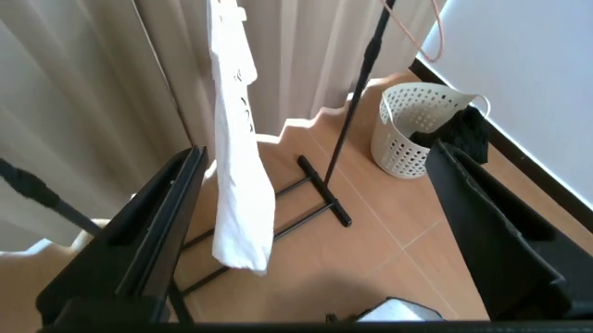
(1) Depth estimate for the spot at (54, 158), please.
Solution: 0.89 m
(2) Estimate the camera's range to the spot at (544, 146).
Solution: 1.39 m
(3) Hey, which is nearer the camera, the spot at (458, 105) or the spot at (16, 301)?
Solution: the spot at (16, 301)
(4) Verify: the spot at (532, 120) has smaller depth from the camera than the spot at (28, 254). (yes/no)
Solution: no
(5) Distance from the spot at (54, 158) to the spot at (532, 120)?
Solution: 1.91 m
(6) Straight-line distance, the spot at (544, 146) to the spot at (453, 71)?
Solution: 0.56 m
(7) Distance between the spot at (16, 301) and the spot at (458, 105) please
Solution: 1.93 m
